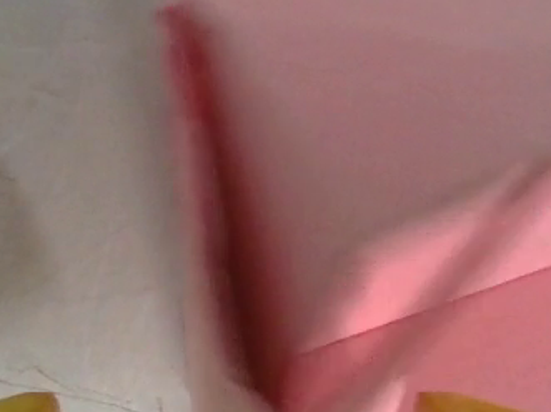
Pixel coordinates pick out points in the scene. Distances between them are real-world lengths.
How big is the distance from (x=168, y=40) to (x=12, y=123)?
2.7 cm

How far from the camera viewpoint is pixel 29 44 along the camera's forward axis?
8.8 centimetres

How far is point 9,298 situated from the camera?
10.3 cm

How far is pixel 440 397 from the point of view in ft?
0.289

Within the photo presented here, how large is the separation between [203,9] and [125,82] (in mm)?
17

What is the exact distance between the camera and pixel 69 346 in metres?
0.115

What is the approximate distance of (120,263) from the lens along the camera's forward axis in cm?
11.5

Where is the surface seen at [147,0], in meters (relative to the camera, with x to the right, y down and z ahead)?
(-0.019, -0.031, 0.096)

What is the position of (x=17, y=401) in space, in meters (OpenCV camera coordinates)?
(-0.034, 0.025, 0.084)

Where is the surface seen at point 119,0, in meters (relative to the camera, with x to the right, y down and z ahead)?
(-0.023, -0.030, 0.093)

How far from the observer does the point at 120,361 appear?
125mm

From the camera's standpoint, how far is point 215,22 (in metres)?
0.105

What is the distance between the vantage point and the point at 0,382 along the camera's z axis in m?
0.109

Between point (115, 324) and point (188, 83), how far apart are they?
4.7 centimetres

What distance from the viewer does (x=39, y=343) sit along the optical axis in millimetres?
111
